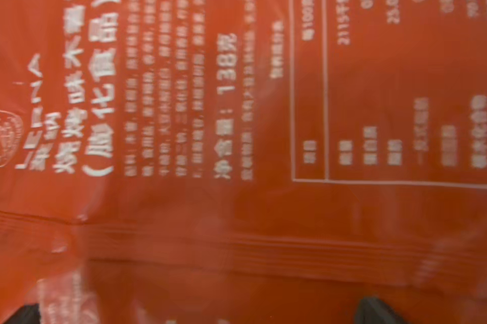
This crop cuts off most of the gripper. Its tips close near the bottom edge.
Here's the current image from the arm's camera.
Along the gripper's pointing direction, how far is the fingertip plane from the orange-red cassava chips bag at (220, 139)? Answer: About 4.1 centimeters, forward only.
